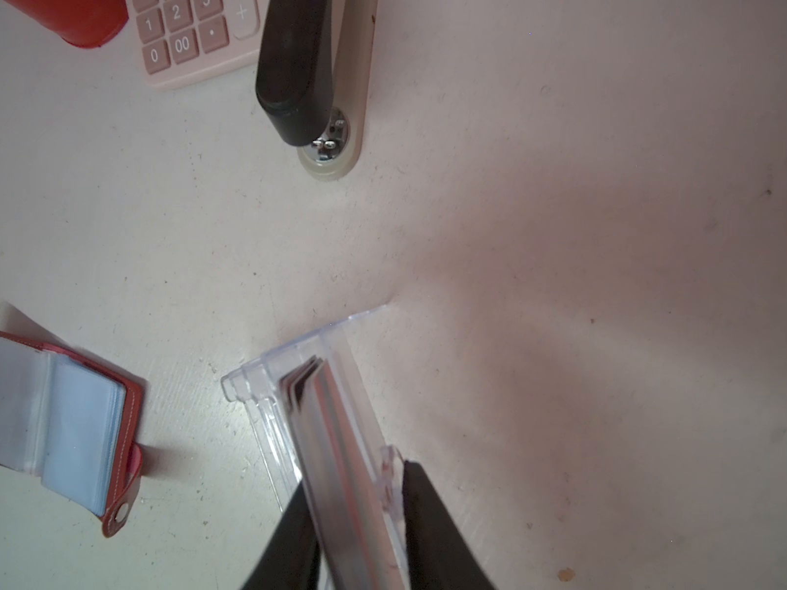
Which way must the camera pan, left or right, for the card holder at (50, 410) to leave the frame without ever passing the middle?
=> right
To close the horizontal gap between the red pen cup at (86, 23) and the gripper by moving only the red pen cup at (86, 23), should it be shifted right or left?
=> right
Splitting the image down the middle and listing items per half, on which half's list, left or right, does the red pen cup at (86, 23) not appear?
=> right
